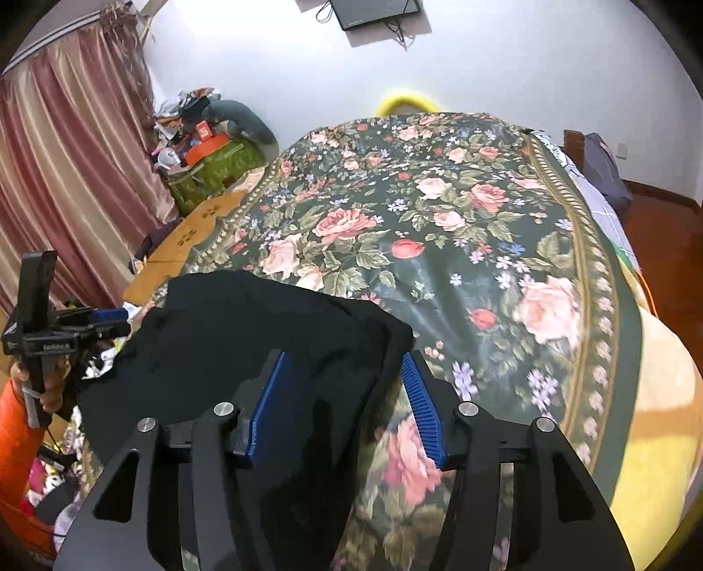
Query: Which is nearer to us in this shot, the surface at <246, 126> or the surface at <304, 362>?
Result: The surface at <304, 362>.
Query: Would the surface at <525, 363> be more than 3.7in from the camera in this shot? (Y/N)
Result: Y.
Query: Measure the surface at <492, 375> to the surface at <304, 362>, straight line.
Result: 5.2in.
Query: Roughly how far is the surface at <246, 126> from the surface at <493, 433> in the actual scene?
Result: 71.0in.
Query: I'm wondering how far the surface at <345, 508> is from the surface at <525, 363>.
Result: 6.1in.
